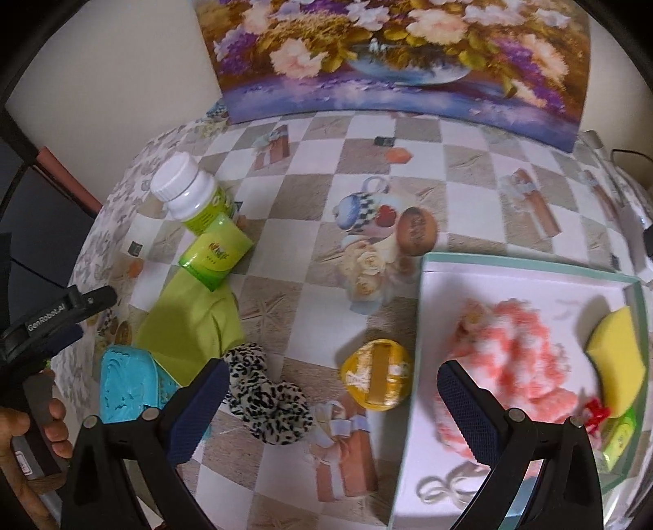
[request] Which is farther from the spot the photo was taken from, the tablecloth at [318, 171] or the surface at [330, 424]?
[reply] The tablecloth at [318, 171] is further.
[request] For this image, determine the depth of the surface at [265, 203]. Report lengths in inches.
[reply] It's about 10.5 in away.
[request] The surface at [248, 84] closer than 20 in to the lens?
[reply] Yep
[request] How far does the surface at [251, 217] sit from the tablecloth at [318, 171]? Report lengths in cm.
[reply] About 9.3 cm, straight-line.
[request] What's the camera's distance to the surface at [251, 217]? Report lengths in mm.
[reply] Maybe 264 mm.
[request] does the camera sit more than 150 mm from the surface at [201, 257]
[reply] Yep
